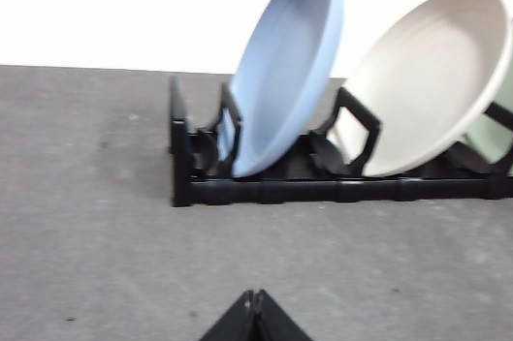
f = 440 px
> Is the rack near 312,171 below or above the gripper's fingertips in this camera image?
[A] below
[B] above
[B]
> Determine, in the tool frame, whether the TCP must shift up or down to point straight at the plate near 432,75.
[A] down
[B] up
[B]
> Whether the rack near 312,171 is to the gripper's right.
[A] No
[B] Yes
[B]
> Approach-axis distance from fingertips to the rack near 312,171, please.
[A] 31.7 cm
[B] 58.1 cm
[A]
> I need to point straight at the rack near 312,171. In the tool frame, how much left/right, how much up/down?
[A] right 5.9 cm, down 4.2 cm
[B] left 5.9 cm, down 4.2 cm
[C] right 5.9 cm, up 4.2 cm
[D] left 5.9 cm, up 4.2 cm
[A]
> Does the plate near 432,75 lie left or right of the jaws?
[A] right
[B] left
[A]
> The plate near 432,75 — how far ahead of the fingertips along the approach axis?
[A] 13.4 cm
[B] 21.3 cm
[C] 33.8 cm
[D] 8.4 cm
[C]
